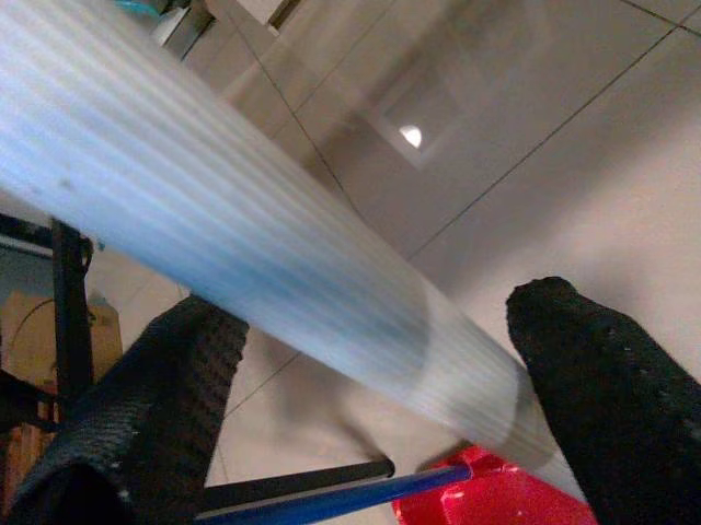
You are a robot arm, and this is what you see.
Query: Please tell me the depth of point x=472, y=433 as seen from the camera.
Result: 9.3 centimeters
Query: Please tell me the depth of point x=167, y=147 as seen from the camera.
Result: 5.1 centimeters
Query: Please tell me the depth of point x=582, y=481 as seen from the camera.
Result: 7.1 centimeters
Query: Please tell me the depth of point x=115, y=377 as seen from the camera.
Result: 6.6 centimeters
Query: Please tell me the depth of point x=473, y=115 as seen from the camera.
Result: 75.3 centimeters
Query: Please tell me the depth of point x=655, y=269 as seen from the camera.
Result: 53.7 centimeters
